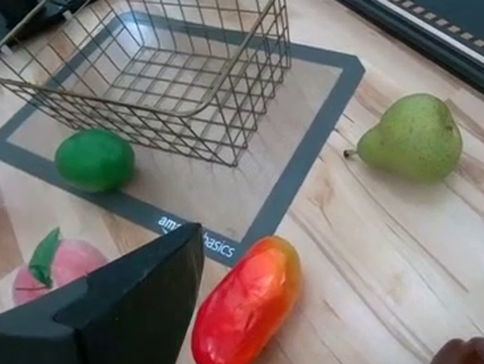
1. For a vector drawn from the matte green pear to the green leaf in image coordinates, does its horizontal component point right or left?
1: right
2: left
2: left
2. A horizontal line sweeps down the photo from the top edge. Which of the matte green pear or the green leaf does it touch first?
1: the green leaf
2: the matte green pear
2: the matte green pear
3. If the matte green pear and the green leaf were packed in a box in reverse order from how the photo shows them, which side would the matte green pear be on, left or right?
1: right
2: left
2: left
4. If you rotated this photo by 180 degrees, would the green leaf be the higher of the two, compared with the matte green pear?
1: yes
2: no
1: yes
